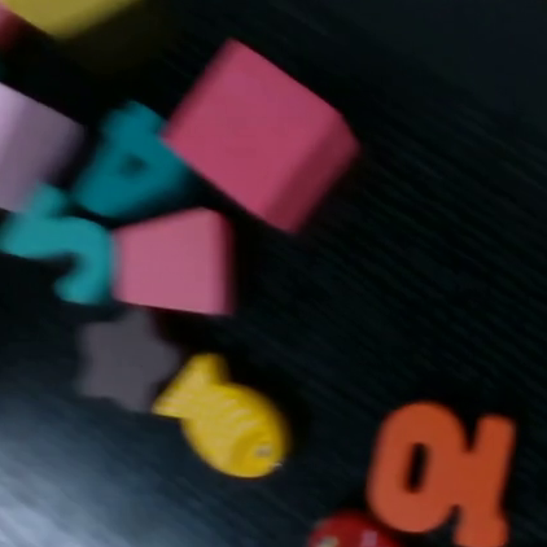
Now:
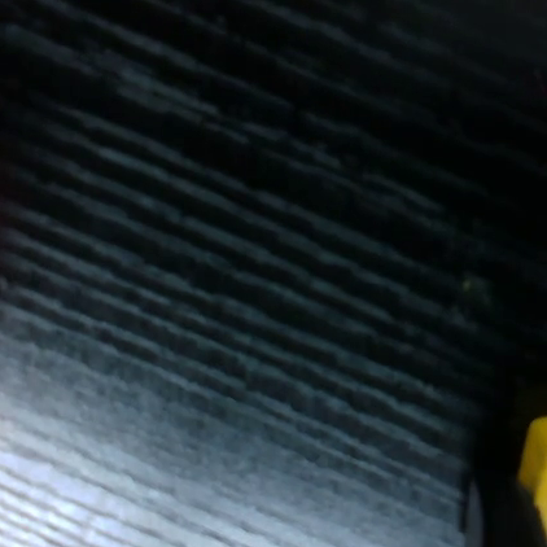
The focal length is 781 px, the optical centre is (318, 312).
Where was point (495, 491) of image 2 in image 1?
on the gripper
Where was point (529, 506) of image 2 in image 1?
on the gripper
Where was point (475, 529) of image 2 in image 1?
on the gripper
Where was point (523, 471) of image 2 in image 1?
on the gripper
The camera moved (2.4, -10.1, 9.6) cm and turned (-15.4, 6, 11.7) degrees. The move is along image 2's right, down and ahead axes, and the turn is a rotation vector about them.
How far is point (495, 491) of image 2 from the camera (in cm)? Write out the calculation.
Match in image 1: it moves with the camera, so can't triangulate
Depth ≈ 10.3 cm
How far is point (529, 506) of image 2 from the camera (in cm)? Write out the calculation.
Match in image 1: it moves with the camera, so can't triangulate
Depth ≈ 10.0 cm
